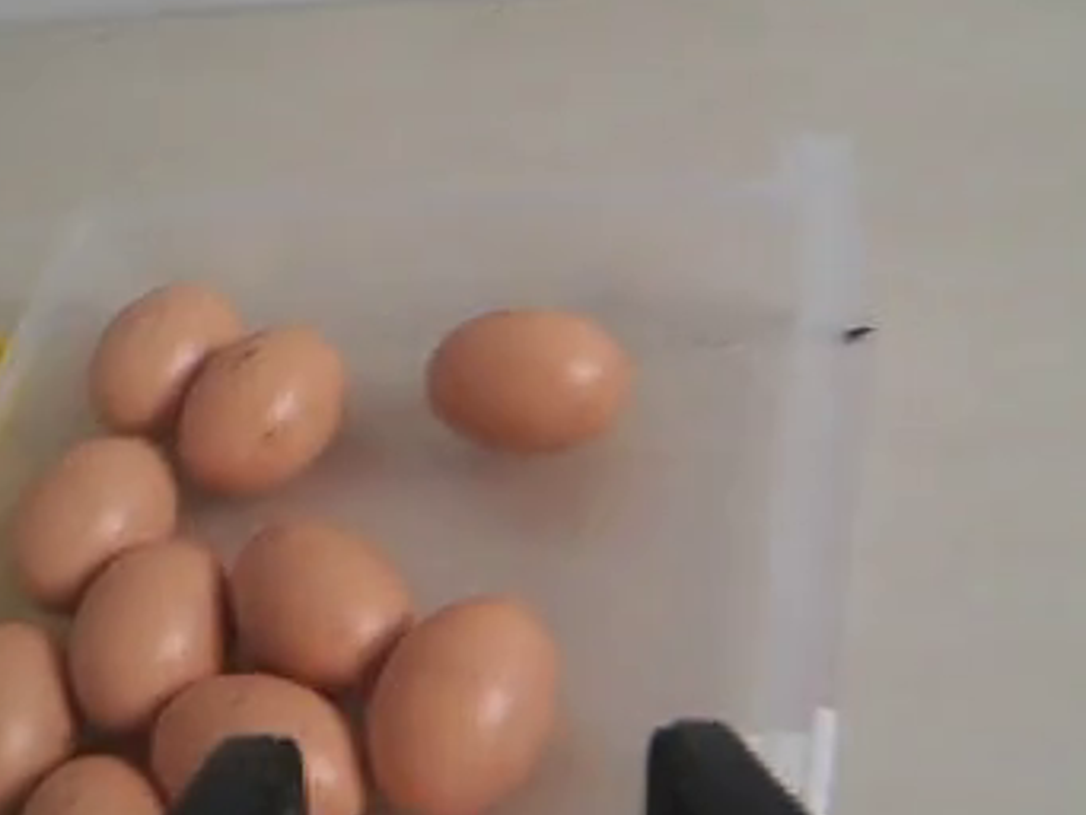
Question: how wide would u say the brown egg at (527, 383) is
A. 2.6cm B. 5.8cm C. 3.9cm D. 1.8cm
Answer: C.

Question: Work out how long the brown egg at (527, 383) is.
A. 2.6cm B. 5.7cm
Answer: B.

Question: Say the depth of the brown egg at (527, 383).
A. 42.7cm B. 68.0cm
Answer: A.

